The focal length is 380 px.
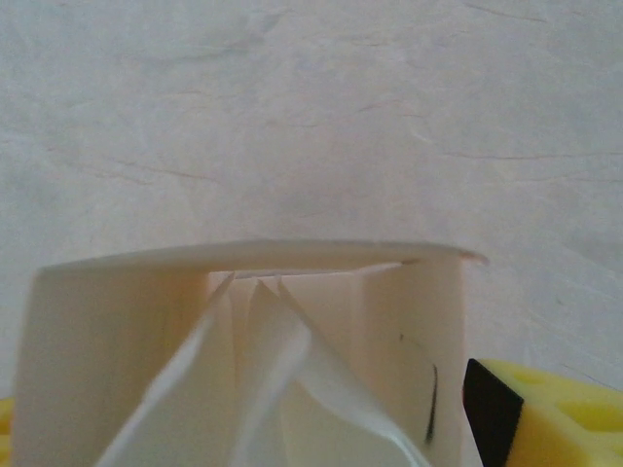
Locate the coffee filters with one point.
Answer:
(263, 379)

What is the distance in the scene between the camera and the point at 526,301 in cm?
15.1

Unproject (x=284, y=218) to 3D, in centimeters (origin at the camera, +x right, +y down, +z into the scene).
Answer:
(-0.9, -0.7, 15.6)

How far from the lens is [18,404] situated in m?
0.069

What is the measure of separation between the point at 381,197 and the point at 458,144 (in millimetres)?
40

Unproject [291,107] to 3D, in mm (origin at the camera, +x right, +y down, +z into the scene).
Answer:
(-7, -54, 162)

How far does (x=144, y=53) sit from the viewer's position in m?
0.166

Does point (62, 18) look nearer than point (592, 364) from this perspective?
No

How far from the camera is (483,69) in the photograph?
0.163 m

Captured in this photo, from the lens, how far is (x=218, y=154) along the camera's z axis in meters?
0.160

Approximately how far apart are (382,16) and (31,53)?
155mm

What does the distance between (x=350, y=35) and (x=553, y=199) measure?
0.110 metres

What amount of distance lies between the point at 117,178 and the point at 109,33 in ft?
0.218

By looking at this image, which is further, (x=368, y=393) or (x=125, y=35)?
(x=125, y=35)

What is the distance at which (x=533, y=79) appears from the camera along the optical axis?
0.534 feet

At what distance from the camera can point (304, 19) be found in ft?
0.548

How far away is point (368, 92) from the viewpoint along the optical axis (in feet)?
0.534
